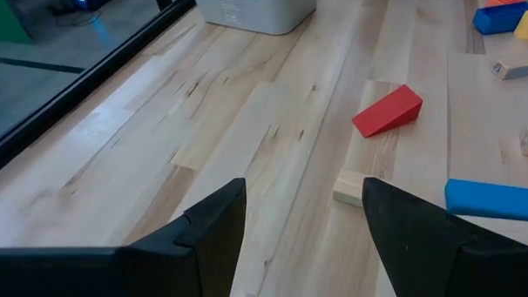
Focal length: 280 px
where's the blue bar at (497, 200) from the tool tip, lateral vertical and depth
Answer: 15.2cm right / 5.6cm down / 8.4cm forward
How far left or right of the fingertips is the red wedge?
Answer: 9.8cm right
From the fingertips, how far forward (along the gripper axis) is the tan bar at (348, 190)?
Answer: approximately 10.5cm
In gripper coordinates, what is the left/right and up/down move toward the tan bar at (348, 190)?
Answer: 4.7cm right / 5.9cm down
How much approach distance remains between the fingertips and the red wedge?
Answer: approximately 17.9cm
